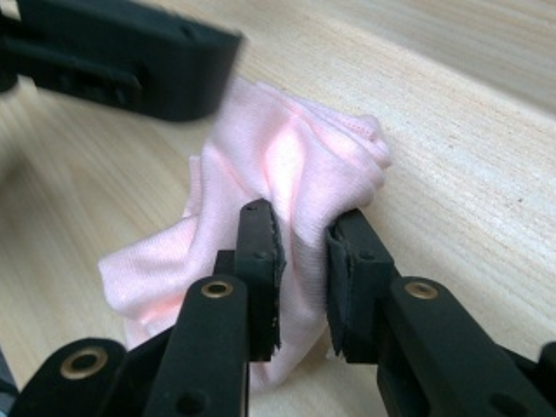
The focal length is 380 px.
[request] How far from the cloth seen at [289, 146] is point [454, 264]?
[reply] 61 millimeters.
[request] What distance separates the cloth seen at [289, 146] from the camera?
[reply] 88 millimeters.
[request] How much distance separates the camera from point [454, 264]?
[reply] 110 millimeters.
[request] quick check: point [308, 82] or point [225, 160] closer to cam?
[reply] Point [225, 160].
[request] Depth of point [110, 190] from the viewer?
[reply] 159 millimeters.
[request] What's the depth to point [58, 304]?
[reply] 145 millimeters.
[request] At what distance from the camera does point [459, 86] appear?
[reply] 129 millimeters.
[request] Less than 200 millimeters between the lens and point [523, 58]?
[reply] Yes.
